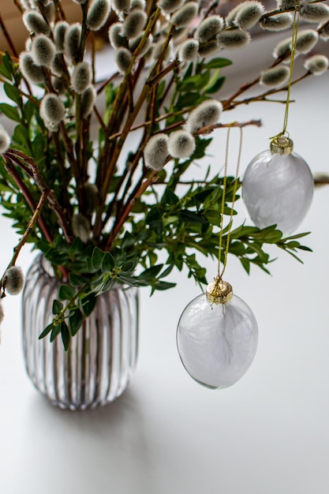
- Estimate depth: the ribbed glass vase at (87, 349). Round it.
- 89 cm or so.
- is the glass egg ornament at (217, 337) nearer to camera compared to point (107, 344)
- Yes
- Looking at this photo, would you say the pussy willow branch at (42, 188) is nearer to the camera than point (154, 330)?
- Yes
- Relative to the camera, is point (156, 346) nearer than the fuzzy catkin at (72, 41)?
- No
